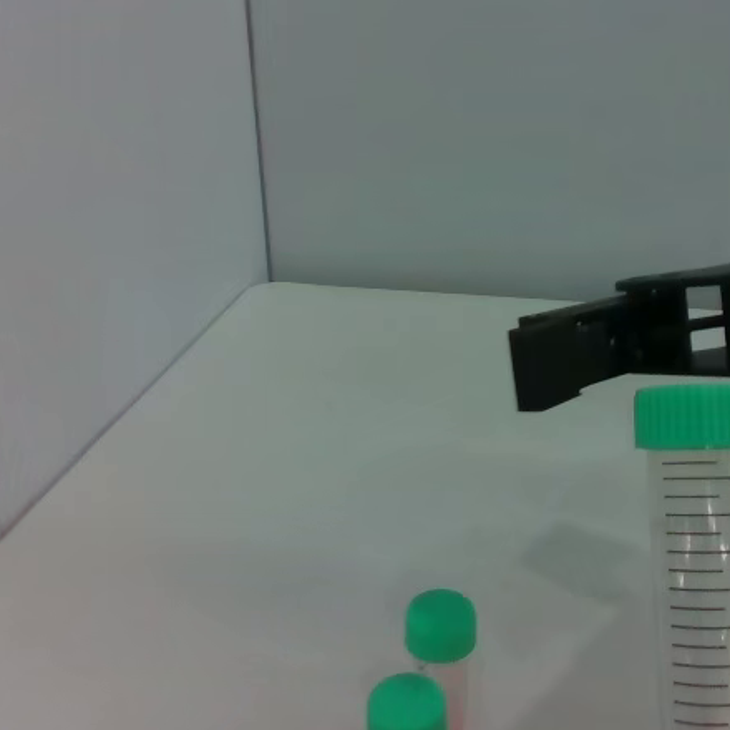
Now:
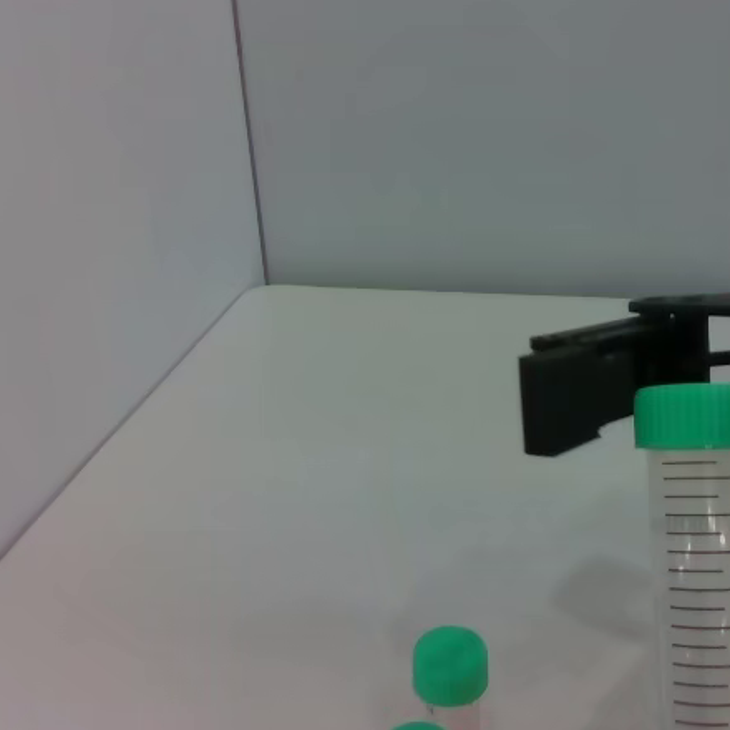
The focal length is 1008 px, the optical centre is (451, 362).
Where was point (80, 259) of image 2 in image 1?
[86, 248]
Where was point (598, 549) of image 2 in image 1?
[582, 522]
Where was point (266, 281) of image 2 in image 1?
[269, 278]
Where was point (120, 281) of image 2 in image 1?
[125, 270]
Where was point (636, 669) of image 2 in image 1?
[615, 629]
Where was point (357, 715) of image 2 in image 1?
[347, 671]
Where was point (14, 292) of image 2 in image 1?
[23, 276]
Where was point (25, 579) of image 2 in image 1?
[32, 550]
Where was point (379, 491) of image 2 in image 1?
[373, 470]
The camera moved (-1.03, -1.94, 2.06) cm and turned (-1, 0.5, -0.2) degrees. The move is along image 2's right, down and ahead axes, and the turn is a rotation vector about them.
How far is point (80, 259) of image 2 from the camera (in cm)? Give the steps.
In image 1: (86, 248)
Lens distortion: small
Corrected for the turn = (86, 248) rotated by (1, -0.5, 0.2) degrees = (76, 228)
Disparity in y = 228 - 259 = -31 px
Pixels from centre = 228 - 362 = -134 px
Depth = (focal length * move down - pixels from centre * move ahead) / disparity = (1008 * (-1.94) - (-134) * 2.06) / (-31) = (-1955.52 - (-276.04)) / (-31) = -1679.48 / (-31) = 54.2 cm
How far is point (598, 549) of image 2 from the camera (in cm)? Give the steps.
In image 1: (582, 522)
Lens distortion: small
Corrected for the turn = (582, 522) rotated by (1, -0.5, 0.2) degrees = (572, 504)
Disparity in y = 504 - 549 = -45 px
Pixels from centre = 504 - 362 = 142 px
Depth = (focal length * move down - pixels from centre * move ahead) / disparity = (1008 * (-1.94) - 142 * 2.06) / (-45) = (-1955.52 - 292.52) / (-45) = -2248.04 / (-45) = 50.0 cm
